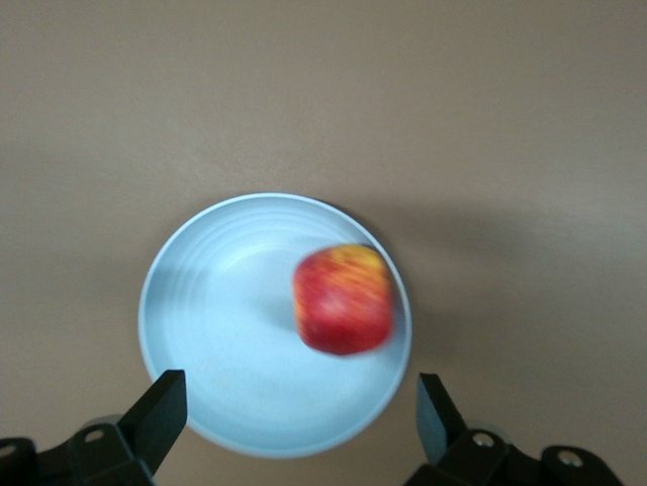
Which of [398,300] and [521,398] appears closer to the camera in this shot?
[398,300]

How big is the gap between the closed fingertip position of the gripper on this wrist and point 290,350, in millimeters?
143

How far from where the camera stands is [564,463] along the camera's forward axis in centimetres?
9.4

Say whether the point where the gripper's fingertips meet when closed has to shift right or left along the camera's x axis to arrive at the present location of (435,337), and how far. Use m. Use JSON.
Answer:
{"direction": "right", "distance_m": 0.095}

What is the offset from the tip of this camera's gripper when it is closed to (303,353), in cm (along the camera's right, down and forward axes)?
(-0.8, 2.1, 14.1)

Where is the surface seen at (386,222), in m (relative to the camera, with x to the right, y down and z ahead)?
(0.045, -0.019, 0.297)

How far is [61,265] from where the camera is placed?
0.311 m

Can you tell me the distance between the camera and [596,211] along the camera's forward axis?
291mm

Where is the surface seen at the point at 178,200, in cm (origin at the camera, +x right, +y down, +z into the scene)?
(-11.4, -3.6, 30.1)

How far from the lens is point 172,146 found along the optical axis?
0.971ft

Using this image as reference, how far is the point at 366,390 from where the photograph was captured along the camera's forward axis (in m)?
0.298

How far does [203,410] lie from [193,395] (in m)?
0.014

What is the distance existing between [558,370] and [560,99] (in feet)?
0.676

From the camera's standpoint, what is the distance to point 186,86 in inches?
11.43

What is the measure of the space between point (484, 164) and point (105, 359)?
1.107 feet

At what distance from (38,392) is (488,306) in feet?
1.231

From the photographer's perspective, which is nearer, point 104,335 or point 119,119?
point 119,119

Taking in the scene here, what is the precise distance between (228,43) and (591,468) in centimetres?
31.0

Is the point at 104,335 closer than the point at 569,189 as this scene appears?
No

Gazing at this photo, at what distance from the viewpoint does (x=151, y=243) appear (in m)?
0.306

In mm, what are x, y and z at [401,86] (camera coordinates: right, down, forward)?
(55, -117, 285)

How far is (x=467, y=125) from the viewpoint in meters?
0.287

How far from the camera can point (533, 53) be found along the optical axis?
0.916ft

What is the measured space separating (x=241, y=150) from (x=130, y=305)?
0.500 feet

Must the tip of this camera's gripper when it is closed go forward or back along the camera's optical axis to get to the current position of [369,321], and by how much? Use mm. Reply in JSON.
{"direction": "forward", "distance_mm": 83}
